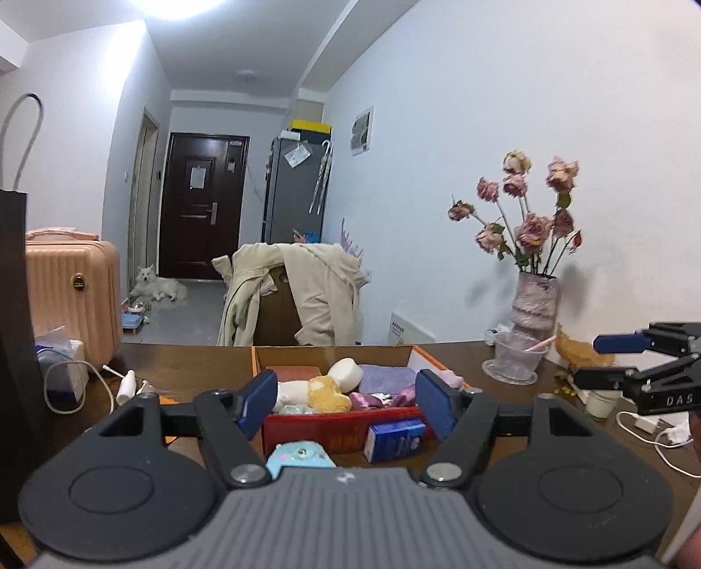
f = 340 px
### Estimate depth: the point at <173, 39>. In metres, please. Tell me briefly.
The depth is 2.24 m.

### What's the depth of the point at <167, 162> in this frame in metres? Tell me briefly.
It's roughly 4.01 m from the lens.

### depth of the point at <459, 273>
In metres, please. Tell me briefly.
Roughly 1.31 m from the viewpoint.

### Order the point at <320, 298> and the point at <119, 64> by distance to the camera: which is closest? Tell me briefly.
The point at <320, 298> is the nearer one.

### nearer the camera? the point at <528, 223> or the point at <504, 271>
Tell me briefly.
The point at <528, 223>, by the look of it.

